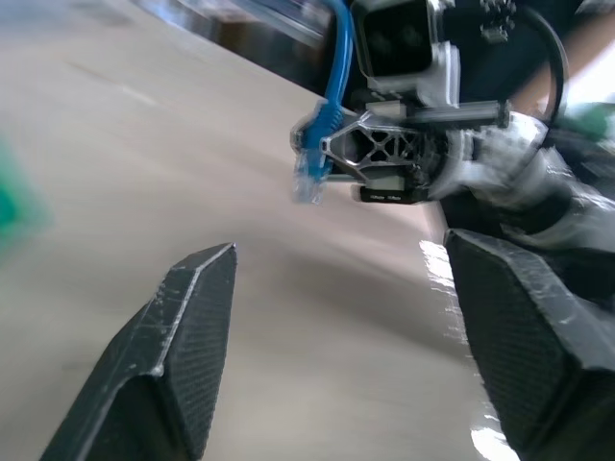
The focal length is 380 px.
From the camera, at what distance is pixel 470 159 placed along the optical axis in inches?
9.47

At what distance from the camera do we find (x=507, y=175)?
26.0 cm

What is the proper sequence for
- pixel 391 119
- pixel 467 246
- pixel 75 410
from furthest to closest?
pixel 391 119, pixel 467 246, pixel 75 410

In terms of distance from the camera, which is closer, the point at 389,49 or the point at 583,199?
the point at 389,49

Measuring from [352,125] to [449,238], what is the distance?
77mm

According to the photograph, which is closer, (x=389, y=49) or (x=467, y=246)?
(x=467, y=246)

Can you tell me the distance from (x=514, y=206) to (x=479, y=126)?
0.125m

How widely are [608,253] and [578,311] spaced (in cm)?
28.5

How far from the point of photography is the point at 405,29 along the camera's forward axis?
195 millimetres

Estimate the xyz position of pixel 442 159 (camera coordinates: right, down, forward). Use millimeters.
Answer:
(76, -41, 214)

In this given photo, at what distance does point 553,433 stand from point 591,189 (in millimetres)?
295

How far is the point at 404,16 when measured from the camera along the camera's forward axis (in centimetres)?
19.2

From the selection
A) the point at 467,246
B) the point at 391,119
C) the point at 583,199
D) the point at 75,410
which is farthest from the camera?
the point at 583,199

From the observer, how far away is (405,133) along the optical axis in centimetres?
19.2

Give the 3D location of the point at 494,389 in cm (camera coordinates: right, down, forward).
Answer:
(3.8, 3.2, 7.7)

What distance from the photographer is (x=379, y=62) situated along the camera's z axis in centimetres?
21.4

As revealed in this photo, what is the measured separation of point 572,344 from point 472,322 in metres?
0.030

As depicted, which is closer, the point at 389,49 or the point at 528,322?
the point at 528,322

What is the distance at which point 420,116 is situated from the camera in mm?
194

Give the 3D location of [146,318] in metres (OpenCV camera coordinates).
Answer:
(-0.028, 0.015, 0.065)

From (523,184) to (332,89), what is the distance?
0.571ft

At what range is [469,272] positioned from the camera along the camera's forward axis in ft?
0.295

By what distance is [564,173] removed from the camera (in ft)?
0.891
